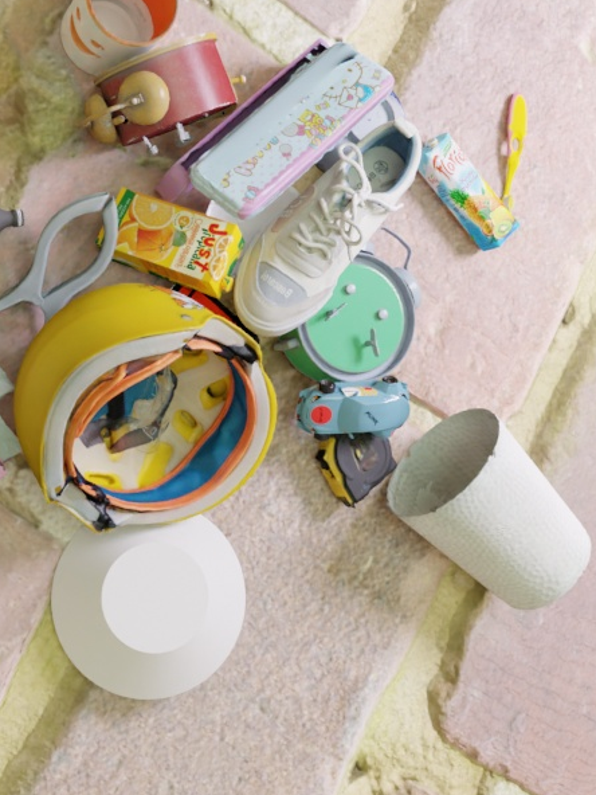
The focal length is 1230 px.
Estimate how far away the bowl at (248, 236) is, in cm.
115.7
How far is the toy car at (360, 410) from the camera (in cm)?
112.9
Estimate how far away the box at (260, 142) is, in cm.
111.8
